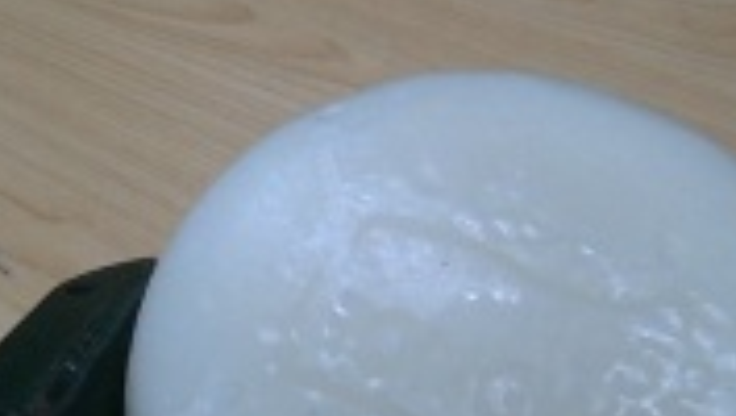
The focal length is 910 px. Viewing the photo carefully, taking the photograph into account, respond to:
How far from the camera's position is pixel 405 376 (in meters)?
0.072

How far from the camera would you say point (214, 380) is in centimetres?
7.5

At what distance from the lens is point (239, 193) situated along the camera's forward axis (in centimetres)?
8.3

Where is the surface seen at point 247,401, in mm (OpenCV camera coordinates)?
(-10, 16, 74)

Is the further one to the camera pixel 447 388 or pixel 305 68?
pixel 305 68

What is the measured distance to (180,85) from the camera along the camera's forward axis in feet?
0.971

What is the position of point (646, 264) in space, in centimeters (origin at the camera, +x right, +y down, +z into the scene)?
(2.4, 0.5, 7.5)

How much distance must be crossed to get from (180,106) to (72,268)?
6.3cm

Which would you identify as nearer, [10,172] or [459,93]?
[459,93]

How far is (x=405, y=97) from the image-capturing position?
87mm

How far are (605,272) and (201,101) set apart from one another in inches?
9.09

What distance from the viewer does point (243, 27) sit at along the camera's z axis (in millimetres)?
308

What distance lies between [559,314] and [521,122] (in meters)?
0.020

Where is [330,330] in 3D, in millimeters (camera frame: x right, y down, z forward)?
(-3, 10, 75)

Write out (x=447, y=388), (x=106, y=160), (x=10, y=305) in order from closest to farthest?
(x=447, y=388) < (x=10, y=305) < (x=106, y=160)

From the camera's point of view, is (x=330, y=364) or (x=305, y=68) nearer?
(x=330, y=364)

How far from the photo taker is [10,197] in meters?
0.278

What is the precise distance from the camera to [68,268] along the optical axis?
26.0cm

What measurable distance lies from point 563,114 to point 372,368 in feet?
0.100

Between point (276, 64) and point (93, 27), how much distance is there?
69 mm

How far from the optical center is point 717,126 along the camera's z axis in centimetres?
26.2

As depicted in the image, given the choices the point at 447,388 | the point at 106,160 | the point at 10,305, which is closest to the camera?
the point at 447,388
